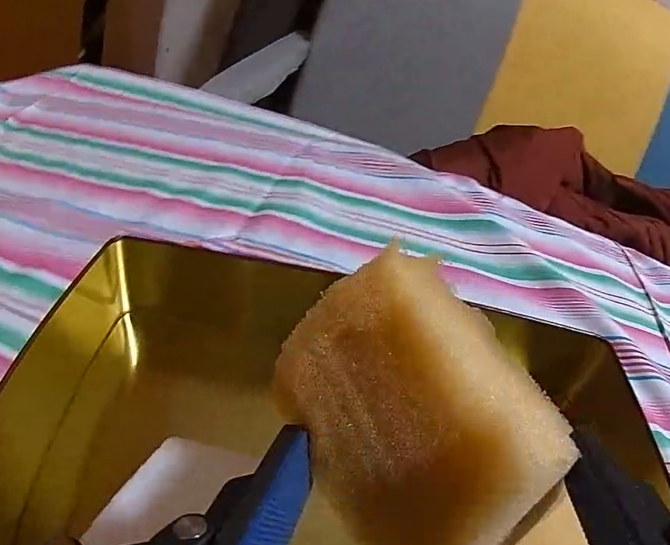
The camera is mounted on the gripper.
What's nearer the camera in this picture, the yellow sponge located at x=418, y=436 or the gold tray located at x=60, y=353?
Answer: the yellow sponge
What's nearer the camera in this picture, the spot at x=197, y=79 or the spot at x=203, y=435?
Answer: the spot at x=203, y=435
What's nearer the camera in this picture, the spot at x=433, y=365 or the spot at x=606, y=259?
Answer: the spot at x=433, y=365
